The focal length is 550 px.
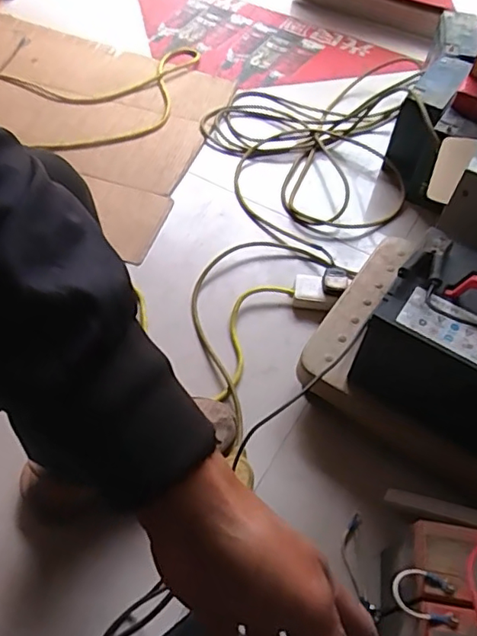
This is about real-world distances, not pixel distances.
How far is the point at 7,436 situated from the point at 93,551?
203mm

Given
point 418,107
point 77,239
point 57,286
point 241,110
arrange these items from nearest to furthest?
point 57,286 < point 77,239 < point 418,107 < point 241,110

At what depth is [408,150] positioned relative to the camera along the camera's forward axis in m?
1.06

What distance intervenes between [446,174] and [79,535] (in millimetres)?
798

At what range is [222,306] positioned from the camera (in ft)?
3.06

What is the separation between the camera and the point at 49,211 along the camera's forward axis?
269 mm

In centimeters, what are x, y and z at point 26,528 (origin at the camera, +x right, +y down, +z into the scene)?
(-28.0, 27.6, 71.9)

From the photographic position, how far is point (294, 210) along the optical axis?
105.6 cm

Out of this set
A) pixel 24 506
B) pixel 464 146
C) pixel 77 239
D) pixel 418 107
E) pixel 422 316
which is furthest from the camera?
pixel 418 107

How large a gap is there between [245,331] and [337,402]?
20.6cm

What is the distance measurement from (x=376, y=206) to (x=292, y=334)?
1.276 feet

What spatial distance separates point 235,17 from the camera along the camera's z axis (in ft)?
4.55

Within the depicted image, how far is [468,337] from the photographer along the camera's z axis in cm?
62.2

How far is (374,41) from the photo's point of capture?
1378mm

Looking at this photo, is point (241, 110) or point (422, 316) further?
point (241, 110)

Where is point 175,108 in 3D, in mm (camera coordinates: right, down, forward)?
(-135, -445, 1175)

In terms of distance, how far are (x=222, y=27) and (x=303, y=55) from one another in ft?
0.70

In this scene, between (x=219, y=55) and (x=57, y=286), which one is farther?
(x=219, y=55)

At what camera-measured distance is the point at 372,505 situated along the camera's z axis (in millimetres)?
752

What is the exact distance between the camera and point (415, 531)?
59.5cm

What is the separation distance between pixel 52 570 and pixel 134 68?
41.10 inches

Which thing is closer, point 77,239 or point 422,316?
point 77,239

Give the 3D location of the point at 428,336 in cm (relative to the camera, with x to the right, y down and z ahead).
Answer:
(21.1, 2.0, 62.4)
